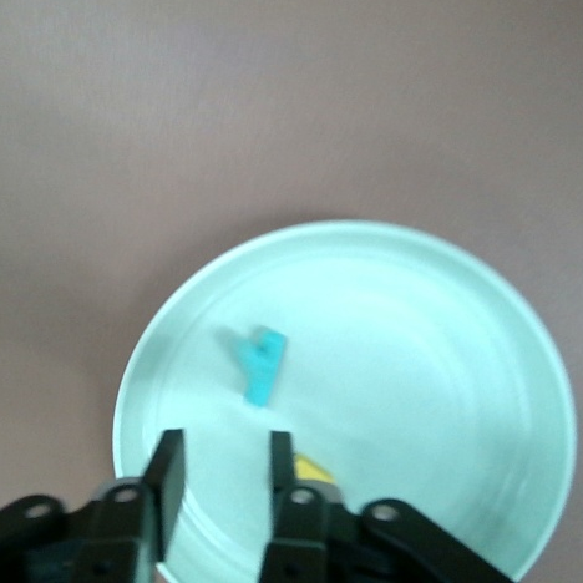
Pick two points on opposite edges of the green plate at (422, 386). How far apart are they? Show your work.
True size ≈ 19.1 cm
Edge pixels: (118, 404), (571, 398)
Size in the image = √((571 − 118)² + (404 − 398)²) = 453 px
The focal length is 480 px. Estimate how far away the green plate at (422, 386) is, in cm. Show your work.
Distance from the camera = focal length × true size ÷ size in the image = 480 × 19.1 ÷ 453 = 20.2 cm
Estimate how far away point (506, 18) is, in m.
0.208
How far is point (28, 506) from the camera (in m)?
0.110
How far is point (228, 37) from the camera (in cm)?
21.4
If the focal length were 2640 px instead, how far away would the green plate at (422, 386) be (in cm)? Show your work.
Distance from the camera = focal length × true size ÷ size in the image = 2640 × 19.1 ÷ 453 = 111.3 cm
